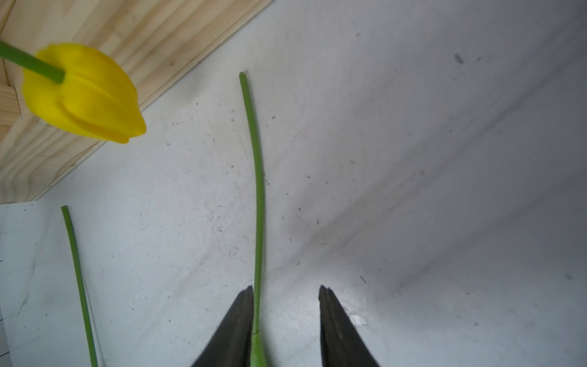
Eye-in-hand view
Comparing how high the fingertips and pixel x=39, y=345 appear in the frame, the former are higher.
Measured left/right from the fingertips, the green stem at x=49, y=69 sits 4 inches left.
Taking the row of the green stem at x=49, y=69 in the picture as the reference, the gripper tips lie below it.
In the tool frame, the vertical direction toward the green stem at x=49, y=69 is up.
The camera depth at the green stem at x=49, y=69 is 4 inches.
